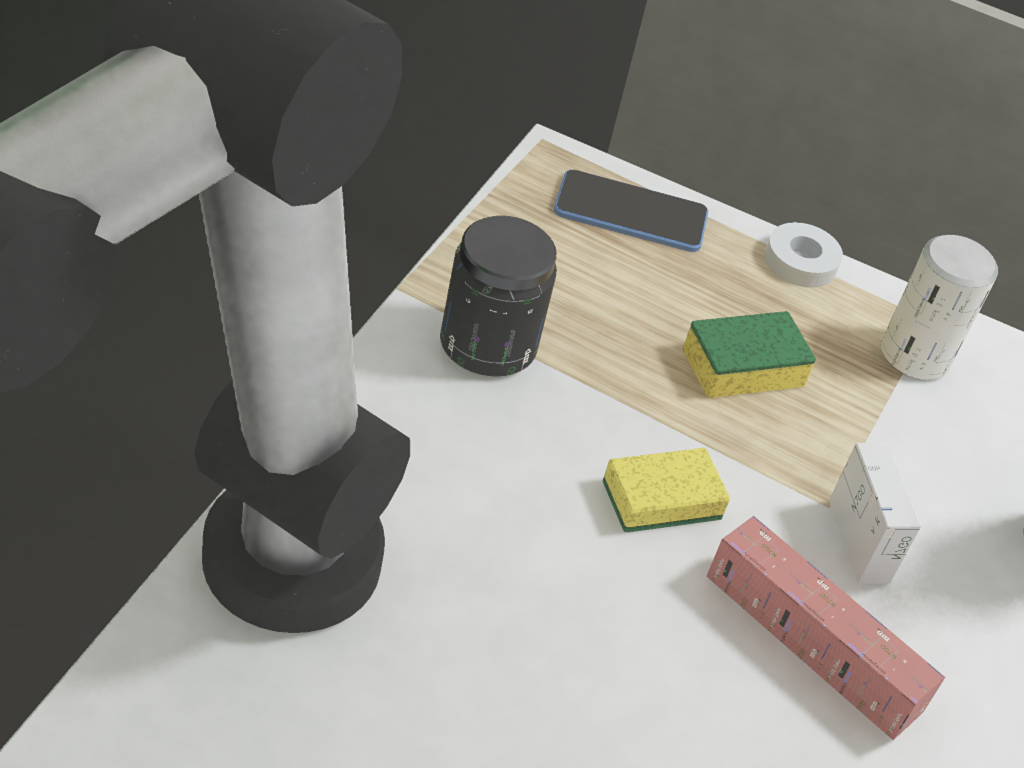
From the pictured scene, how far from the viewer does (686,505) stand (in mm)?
1271

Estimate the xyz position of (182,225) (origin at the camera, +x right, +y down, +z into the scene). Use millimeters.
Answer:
(-479, -230, 2352)

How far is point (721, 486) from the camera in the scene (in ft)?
4.229

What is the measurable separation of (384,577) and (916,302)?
0.535 m

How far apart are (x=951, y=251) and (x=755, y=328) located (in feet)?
0.589

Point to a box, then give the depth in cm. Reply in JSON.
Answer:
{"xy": [824, 627], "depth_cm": 118.2}

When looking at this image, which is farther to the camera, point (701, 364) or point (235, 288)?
point (701, 364)

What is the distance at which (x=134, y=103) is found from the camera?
2.494 ft

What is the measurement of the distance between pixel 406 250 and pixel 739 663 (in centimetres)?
129.8

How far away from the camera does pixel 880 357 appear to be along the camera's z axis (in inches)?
57.83

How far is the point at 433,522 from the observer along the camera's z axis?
1.251 meters

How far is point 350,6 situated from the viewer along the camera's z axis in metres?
0.786

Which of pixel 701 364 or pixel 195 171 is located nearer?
pixel 195 171

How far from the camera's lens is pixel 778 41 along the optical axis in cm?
185.3

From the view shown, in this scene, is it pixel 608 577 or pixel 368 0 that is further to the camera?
pixel 368 0

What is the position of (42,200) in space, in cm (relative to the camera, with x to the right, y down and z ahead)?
(-21.4, -8.3, 73.6)

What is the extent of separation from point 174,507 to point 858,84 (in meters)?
0.961

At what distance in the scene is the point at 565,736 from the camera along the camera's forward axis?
113.7 cm
